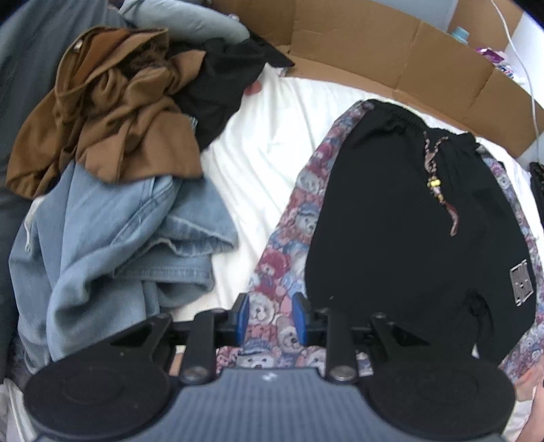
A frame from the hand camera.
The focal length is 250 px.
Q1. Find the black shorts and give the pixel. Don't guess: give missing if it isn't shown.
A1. (408, 218)

